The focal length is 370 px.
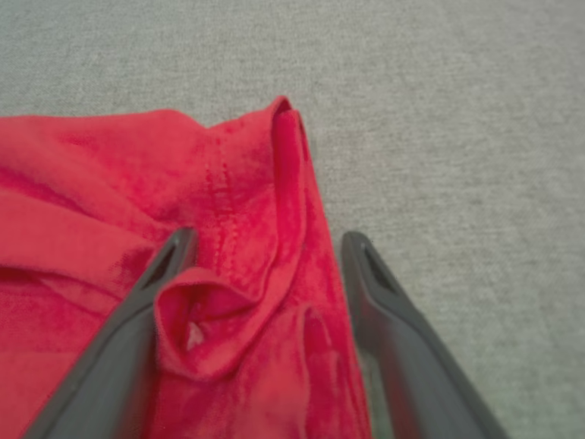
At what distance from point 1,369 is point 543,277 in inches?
5.38

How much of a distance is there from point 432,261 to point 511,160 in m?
0.045

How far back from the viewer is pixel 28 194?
108mm

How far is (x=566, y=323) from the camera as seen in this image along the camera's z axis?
0.089 meters

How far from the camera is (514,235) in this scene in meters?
0.102

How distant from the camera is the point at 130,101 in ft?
0.448

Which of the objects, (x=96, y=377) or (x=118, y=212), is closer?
(x=96, y=377)

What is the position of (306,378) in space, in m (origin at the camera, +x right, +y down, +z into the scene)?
(0.003, 0.035, 0.081)

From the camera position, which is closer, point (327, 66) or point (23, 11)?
point (327, 66)

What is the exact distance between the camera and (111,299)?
91 mm

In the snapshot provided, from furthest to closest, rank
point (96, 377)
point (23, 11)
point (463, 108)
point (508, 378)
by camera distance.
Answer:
point (23, 11) > point (463, 108) > point (508, 378) > point (96, 377)

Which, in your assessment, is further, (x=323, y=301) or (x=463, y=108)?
(x=463, y=108)

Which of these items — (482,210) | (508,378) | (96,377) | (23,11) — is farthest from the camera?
(23,11)

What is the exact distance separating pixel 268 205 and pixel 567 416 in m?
0.084

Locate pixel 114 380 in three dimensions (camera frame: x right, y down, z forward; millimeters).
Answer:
(-31, 28, 63)

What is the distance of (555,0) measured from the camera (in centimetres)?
16.7

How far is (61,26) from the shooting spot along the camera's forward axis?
17.6cm

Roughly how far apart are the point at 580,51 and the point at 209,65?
0.476 feet

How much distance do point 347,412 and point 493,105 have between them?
0.357ft

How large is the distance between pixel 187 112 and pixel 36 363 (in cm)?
9.1

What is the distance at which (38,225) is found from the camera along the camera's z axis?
9.9 cm

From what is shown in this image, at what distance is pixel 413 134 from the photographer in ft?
0.401

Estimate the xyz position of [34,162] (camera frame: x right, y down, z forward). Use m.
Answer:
(-0.078, -0.017, 0.107)
